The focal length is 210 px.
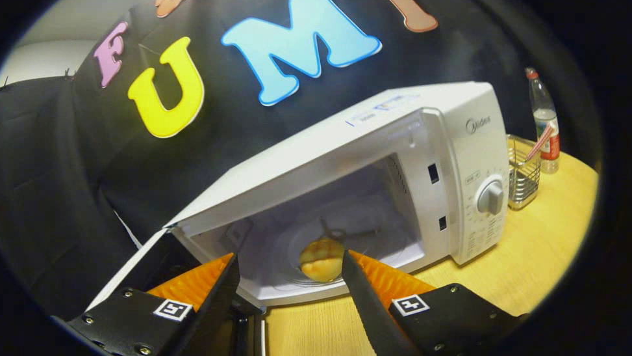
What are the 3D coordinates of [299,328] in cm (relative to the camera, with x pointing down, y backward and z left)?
(24.9, -23.1, 1.4)

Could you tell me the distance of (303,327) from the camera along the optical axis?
0.23 metres

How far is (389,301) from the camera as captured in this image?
0.275ft

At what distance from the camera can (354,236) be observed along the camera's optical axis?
0.33m

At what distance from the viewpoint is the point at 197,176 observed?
54.8 cm

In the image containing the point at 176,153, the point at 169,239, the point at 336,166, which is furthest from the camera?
the point at 176,153

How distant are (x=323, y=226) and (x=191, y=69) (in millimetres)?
570

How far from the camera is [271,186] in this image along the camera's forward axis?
0.16 metres

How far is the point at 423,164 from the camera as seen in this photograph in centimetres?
16.9

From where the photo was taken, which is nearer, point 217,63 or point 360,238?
point 360,238

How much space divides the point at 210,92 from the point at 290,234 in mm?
456

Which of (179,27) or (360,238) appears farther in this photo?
(179,27)

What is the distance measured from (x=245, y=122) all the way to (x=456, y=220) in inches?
19.79

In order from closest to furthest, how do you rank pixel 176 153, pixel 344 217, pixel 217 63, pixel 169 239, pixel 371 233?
pixel 169 239, pixel 371 233, pixel 344 217, pixel 217 63, pixel 176 153

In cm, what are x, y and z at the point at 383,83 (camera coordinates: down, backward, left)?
(-25.7, -45.0, -17.0)

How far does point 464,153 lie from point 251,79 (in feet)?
1.64

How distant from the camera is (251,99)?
1.582 ft

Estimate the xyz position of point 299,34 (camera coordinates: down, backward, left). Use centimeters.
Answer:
(-39.8, -40.5, 2.8)

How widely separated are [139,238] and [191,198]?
0.41 meters

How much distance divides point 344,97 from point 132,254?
0.99m

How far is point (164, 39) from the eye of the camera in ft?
1.31

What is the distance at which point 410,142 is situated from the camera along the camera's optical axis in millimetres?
156

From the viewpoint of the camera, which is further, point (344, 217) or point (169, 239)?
point (344, 217)
